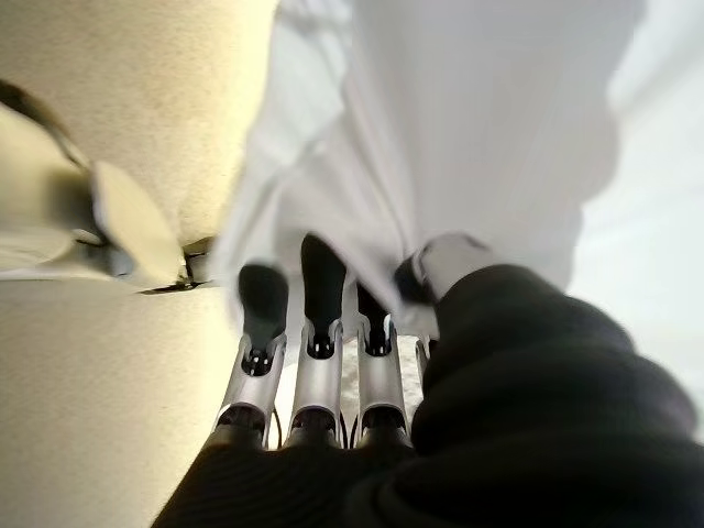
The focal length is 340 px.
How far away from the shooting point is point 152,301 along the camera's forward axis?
15.71 inches

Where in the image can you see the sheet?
[462,122]
